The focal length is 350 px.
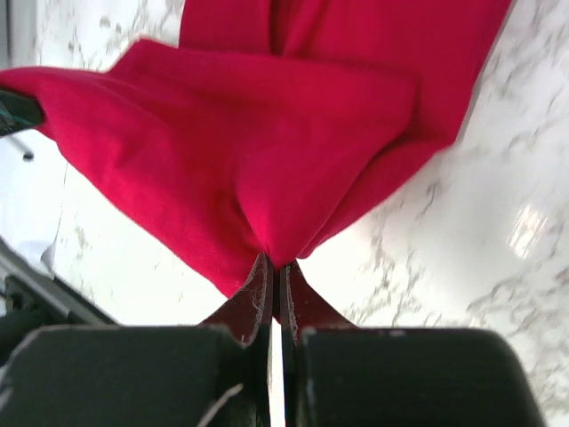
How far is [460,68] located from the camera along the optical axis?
0.181 m

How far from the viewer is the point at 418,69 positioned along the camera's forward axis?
190mm

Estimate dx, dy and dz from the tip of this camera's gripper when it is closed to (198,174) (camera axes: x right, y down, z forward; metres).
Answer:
(-0.040, -0.041, 0.026)

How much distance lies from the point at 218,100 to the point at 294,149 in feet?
0.251

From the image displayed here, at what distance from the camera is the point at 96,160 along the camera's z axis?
177 mm

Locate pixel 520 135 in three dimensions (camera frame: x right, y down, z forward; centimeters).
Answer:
(12.3, -4.1, 17.8)

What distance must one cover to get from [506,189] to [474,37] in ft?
0.263

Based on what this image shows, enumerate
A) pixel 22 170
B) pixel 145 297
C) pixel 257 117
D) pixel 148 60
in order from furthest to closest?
pixel 22 170, pixel 145 297, pixel 148 60, pixel 257 117

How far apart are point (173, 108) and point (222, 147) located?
39 millimetres

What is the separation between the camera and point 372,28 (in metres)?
0.196

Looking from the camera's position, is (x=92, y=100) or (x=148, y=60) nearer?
(x=92, y=100)

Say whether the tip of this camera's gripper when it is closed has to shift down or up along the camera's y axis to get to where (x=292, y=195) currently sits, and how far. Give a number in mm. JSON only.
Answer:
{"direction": "up", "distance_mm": 29}

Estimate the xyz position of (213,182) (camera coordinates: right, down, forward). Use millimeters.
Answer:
(-35, -16, 175)

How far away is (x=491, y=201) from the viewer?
7.46 inches

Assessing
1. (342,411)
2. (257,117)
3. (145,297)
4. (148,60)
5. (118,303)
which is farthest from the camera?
(118,303)

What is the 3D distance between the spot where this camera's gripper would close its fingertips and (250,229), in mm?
21

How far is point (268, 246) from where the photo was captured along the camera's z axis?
13.7cm

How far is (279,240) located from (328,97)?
109mm

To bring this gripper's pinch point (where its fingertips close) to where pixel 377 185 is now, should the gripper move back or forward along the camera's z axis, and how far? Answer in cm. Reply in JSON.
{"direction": "forward", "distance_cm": 4.5}

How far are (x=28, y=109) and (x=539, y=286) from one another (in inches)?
11.03

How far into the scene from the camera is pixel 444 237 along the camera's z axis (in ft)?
0.672

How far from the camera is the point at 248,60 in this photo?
0.734 ft

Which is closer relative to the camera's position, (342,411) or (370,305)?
(342,411)

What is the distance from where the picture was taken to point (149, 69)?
25.7 centimetres

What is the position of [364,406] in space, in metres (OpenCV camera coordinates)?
(0.007, 0.016, 0.030)

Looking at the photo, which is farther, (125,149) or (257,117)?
(257,117)

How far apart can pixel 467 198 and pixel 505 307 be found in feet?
0.213
